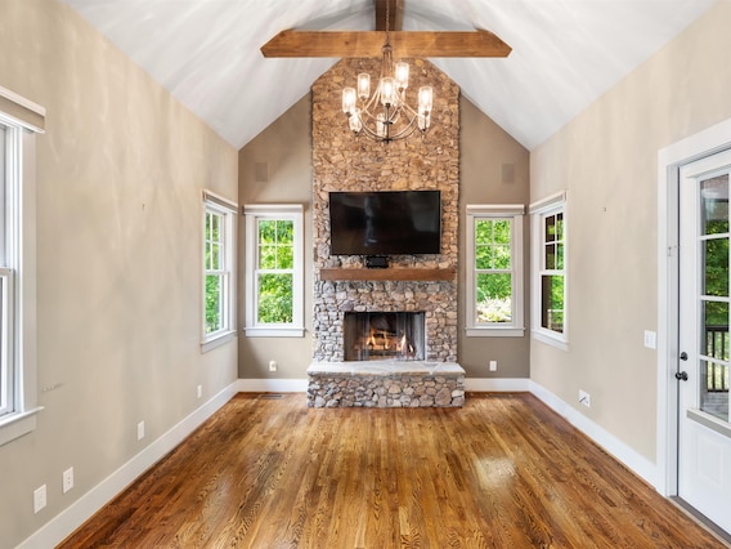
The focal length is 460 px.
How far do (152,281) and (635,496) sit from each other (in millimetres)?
3813

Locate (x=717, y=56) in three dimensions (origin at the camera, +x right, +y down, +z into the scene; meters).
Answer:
(2.01, -1.25, 2.59)

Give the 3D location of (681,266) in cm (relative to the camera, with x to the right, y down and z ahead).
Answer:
(207, -5, 296)

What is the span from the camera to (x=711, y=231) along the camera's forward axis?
275 cm

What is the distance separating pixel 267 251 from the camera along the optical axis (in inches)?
235

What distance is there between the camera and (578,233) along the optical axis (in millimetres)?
4445

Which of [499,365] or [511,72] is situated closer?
[511,72]

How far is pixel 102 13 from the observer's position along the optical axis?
2.85 metres

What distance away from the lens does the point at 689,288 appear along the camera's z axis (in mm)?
2898

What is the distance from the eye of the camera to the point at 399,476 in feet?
11.1

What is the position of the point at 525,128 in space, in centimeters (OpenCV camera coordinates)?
(188, -171, 537)

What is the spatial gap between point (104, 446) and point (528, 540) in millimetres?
2657

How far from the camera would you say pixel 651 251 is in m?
3.20

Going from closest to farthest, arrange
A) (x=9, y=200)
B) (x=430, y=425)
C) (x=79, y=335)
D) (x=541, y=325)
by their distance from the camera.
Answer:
(x=9, y=200) < (x=79, y=335) < (x=430, y=425) < (x=541, y=325)

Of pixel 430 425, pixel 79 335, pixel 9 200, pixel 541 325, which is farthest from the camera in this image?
pixel 541 325

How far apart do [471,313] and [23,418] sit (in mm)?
4648

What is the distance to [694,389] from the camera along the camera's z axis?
286cm

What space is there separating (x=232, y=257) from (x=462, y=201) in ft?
9.64

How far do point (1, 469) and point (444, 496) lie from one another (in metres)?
2.44

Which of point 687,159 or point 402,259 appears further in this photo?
point 402,259

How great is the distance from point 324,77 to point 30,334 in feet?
14.7

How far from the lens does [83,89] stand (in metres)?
2.84
